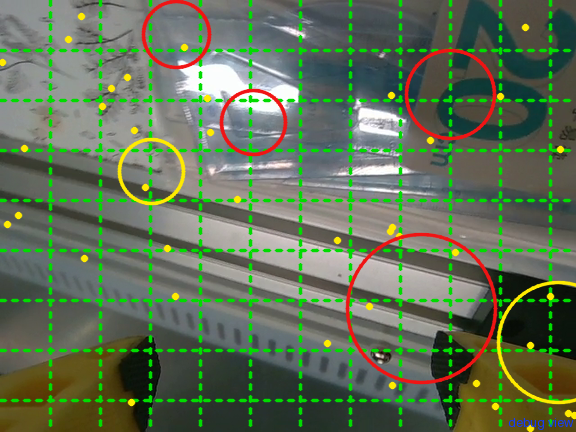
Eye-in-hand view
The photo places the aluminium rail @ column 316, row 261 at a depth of 0.159 metres.
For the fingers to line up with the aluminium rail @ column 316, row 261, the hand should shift 0.011 metres right.
